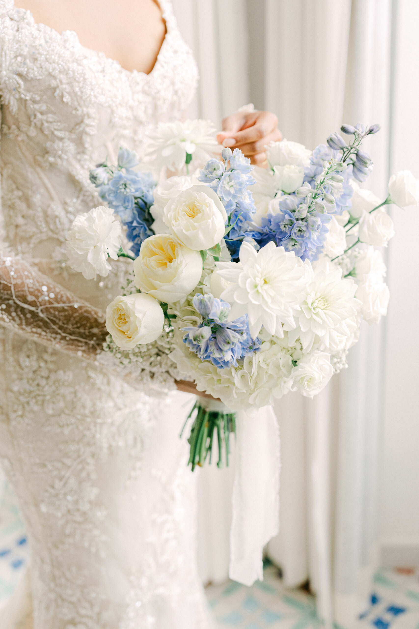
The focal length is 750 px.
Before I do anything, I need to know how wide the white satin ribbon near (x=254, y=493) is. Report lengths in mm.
54 millimetres
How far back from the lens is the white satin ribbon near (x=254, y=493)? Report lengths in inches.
35.0 inches
